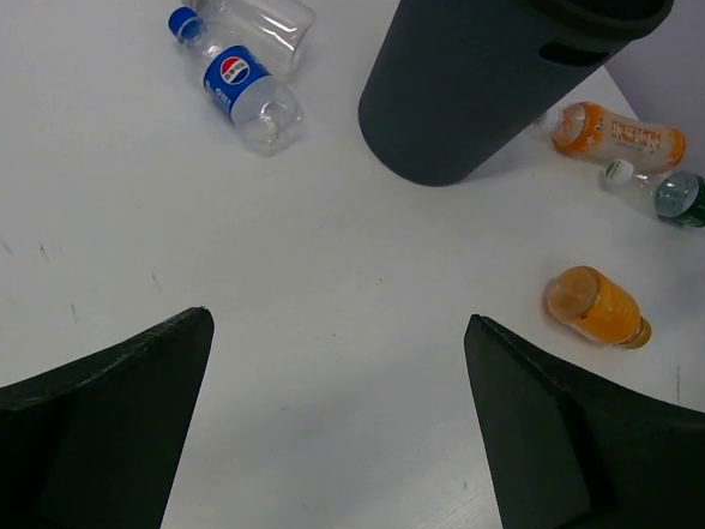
- what's the real distance the spot at 29,160 to the spot at 481,24
Reply in plain English.
- The straight-line distance between the spot at 29,160 and the spot at 481,24 is 377 mm.
- depth of the spot at 29,160
Reply in plain English.
- The z-distance from the camera to the spot at 29,160 is 393 mm.
- does the spot at 251,424 sit closer to the lens than the spot at 284,134 does
- Yes
